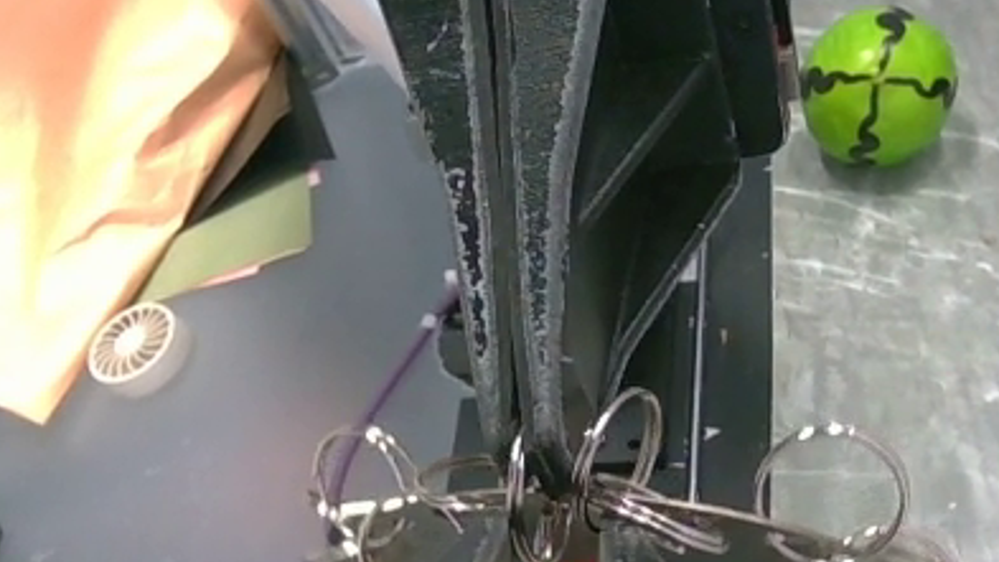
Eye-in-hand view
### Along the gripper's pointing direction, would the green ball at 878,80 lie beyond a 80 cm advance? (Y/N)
N

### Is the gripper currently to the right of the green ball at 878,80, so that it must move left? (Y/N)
N

